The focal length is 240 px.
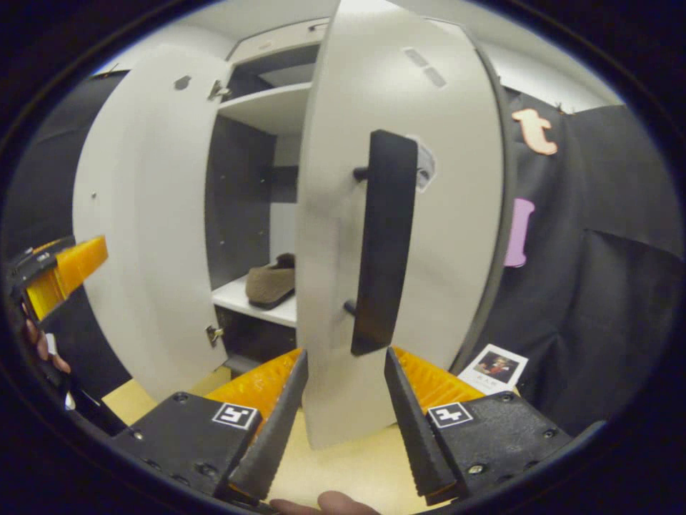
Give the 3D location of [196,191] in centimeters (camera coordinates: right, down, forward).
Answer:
(-27.1, -14.2, 34.5)

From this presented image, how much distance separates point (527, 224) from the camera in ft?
2.181

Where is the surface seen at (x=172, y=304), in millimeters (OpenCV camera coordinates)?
(-301, 91, 312)

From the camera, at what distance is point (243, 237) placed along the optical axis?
53.6 centimetres

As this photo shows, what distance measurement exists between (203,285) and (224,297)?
0.174ft

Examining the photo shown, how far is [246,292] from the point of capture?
0.387 m

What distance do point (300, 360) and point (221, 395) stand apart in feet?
0.194

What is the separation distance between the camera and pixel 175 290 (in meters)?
0.320

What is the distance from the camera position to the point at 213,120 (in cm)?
32.3

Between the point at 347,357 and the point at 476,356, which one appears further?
the point at 476,356

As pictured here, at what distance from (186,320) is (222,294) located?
0.109 metres

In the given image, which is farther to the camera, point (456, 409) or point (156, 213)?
point (156, 213)

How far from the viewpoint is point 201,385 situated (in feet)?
1.491

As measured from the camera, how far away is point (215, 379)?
0.493 meters

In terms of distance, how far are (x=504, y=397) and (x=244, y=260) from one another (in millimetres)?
589

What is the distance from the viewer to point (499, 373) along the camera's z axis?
1.557 feet

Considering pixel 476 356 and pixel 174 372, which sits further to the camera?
pixel 476 356

